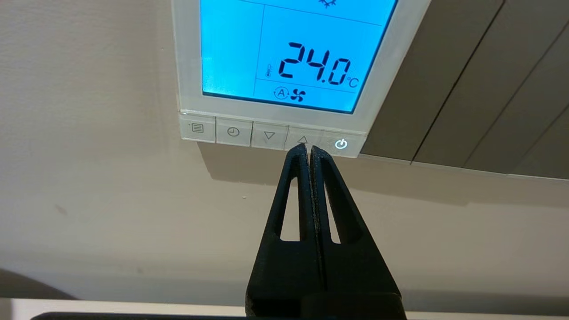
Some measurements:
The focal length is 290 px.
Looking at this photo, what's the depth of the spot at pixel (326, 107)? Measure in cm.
12.4 cm, roughly.
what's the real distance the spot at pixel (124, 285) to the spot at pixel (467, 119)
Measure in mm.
About 314 mm apart.
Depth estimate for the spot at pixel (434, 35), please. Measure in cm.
Looks like 10.8 cm.
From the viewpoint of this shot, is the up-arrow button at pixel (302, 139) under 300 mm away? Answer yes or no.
yes
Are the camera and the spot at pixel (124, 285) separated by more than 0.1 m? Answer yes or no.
yes
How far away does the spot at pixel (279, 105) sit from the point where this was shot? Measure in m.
Depth: 0.122 m.
